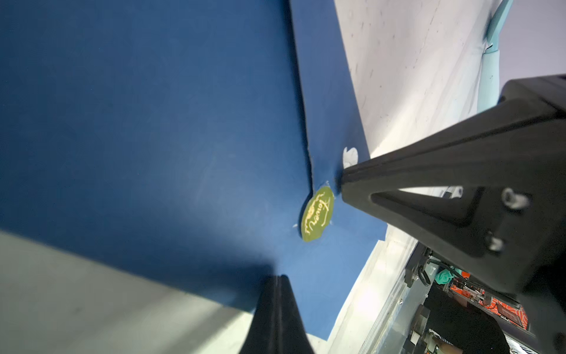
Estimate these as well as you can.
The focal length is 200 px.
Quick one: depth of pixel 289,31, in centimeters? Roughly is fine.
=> 7 cm
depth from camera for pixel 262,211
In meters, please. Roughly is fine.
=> 0.08 m
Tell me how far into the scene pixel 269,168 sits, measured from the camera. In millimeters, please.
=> 78 mm
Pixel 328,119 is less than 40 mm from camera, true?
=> no
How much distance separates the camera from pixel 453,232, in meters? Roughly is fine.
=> 0.10 m
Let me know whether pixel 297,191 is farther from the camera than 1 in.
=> yes
